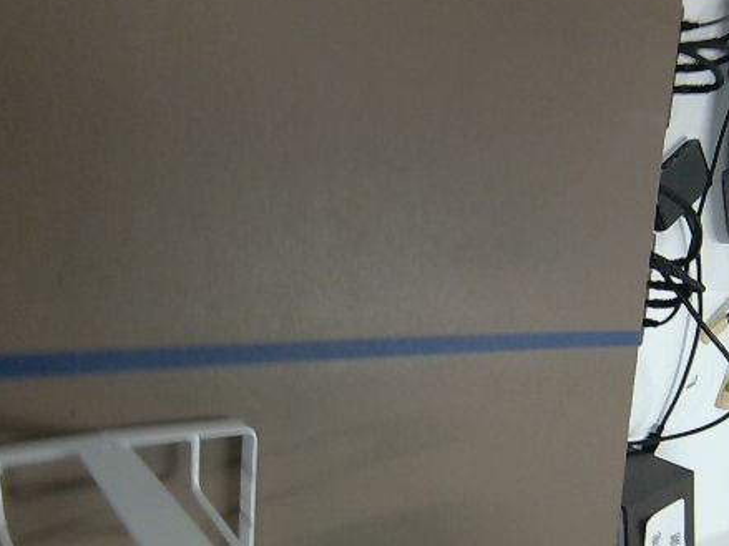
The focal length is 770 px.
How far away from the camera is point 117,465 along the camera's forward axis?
0.963 feet

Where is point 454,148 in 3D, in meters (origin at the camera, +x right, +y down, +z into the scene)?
(0.046, -0.064, 0.395)

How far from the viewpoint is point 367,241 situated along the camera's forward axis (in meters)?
0.38

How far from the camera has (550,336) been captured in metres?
0.45

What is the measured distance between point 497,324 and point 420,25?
0.16m

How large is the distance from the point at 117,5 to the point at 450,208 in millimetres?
182

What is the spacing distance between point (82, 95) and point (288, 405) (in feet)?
0.53

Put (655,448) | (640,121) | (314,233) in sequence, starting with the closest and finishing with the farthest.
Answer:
1. (314,233)
2. (640,121)
3. (655,448)

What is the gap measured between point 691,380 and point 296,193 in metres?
0.49

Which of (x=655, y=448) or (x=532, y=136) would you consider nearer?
(x=532, y=136)

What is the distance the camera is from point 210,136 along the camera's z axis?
0.33m

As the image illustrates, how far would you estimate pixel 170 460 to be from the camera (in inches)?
13.06

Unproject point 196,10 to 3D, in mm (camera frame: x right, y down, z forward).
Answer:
(-68, -106, 323)

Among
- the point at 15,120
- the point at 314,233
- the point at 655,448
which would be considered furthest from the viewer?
the point at 655,448

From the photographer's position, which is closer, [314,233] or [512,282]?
[314,233]

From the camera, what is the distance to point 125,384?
0.33 metres

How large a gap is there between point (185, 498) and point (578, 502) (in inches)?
10.38

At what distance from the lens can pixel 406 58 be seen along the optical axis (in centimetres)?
37.4

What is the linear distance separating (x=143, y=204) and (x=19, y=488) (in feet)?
0.41

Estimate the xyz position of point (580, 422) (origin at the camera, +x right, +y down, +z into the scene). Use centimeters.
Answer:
(13.5, 9.4, 47.1)

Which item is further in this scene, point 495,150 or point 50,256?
point 495,150

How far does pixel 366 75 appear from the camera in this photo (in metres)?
0.36

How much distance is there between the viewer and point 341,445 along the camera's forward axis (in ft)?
1.26
